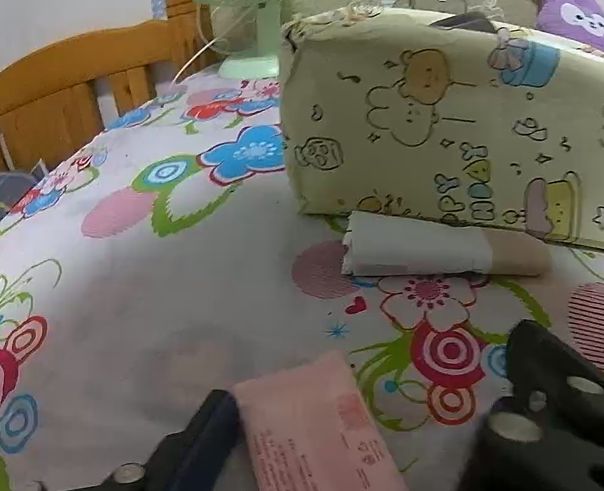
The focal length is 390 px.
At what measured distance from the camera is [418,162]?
0.539 ft

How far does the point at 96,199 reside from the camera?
0.845ft

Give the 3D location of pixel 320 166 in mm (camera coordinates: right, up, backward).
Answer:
(8, 37, -178)

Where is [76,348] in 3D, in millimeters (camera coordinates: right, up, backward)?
(-103, -42, -148)

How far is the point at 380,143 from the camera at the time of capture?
162mm

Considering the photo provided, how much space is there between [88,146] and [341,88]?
32.7 centimetres

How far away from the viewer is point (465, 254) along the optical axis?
0.499 feet

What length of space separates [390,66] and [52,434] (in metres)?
0.195

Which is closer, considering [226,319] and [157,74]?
[226,319]

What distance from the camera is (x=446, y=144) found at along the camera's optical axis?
15.5cm

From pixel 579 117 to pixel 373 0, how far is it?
0.544m

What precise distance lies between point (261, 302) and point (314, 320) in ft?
0.081

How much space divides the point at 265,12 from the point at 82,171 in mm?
344

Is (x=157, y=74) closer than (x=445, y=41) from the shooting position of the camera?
No

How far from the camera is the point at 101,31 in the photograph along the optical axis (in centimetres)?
61.1

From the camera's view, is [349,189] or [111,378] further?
[349,189]

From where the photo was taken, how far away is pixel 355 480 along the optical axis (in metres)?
0.089

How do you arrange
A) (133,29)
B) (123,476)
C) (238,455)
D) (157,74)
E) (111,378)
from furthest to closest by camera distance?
(157,74) > (133,29) > (111,378) > (238,455) > (123,476)

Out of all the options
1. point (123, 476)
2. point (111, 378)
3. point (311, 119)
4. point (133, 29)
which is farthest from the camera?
point (133, 29)

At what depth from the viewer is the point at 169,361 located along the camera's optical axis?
5.47 inches

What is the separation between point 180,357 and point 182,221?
0.319 feet

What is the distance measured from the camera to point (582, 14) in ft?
1.271

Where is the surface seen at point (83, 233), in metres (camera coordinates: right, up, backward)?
(-0.142, 0.012, -0.222)
